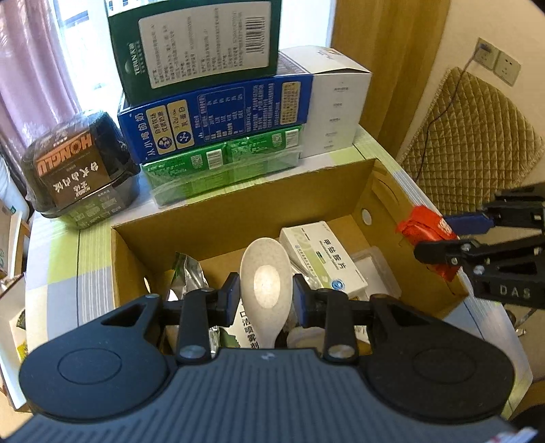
Query: How far is the white carton located at [337, 105] located from the pale spoon located at [266, 286]? Use meters. Answer in JSON.
Result: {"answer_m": 0.372}
Query: how far away is the white medicine pack located at [324, 258] from the dark tub located at [81, 163]
Use meters. Answer in JSON.
Result: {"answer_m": 0.361}
Query: Next: the pale spoon located at [266, 286] or the white carton located at [337, 105], which is closer to the camera? Answer in JSON.
Result: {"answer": "pale spoon"}
Query: Which one is more in the foreground, the white medicine pack located at [324, 258] or pixel [442, 161]? Answer in JSON.
Result: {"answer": "white medicine pack located at [324, 258]"}
